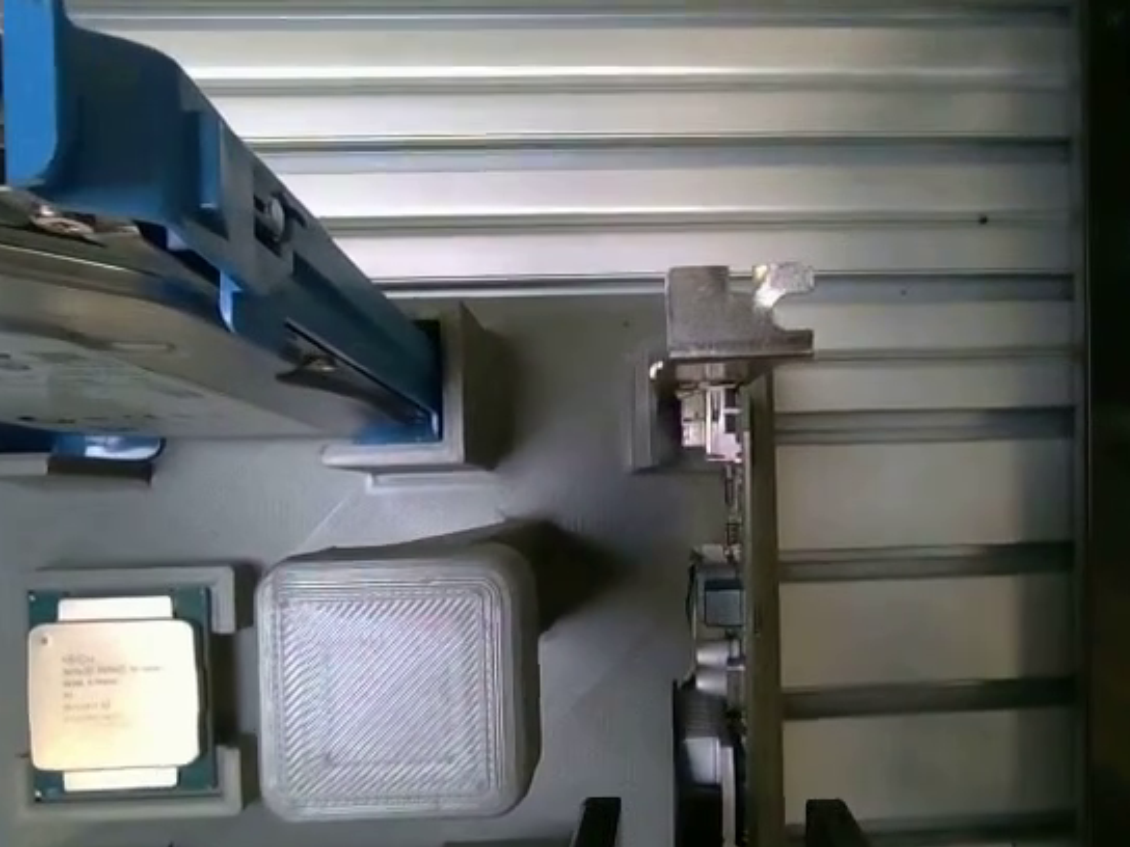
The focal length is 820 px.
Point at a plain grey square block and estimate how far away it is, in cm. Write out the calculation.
Location: (397, 675)
Endpoints: (395, 548), (401, 816)
Span in the image = sqrt((401 - 395)^2 + (816 - 548)^2) = 268 px
Actual span ≈ 2.8 cm
Distance from the camera = focal length * actual span / span in the image = 820 * 2.8 / 268 = 8.6 cm
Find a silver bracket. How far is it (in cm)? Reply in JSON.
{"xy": [725, 316], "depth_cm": 10.5}
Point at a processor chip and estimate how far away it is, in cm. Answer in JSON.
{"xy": [113, 696], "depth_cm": 20.1}
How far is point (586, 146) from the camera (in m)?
0.230
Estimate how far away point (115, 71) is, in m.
0.067
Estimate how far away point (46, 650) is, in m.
0.200
